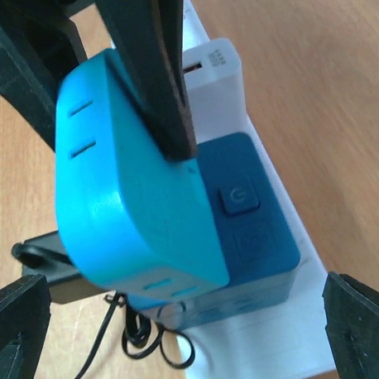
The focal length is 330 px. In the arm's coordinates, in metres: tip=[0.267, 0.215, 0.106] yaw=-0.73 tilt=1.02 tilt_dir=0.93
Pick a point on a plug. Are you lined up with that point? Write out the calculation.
Plug: at (136, 197)
Going straight down, the gripper lands at: (185, 293)
Offset right in the picture: about -0.003 m
Offset up in the picture: about 0.009 m
Picture right, in the arm's axes = (cos(yaw), sin(yaw)) = (cos(-0.73), sin(-0.73)) = (0.745, -0.667)
Picture up, in the arm's axes = (-sin(yaw), cos(yaw)) = (0.667, 0.745)
Move = offset right * picture right + offset up * picture up = -0.003 * (0.745, -0.667) + 0.009 * (0.667, 0.745) = (0.004, 0.009) m
New position = tip + move = (0.267, 0.215) + (0.004, 0.009) = (0.271, 0.224) m
Length of the move = sqrt(0.004^2 + 0.009^2) = 0.010 m
Lined up (within 0.02 m)? 0.010 < 0.02, so yes
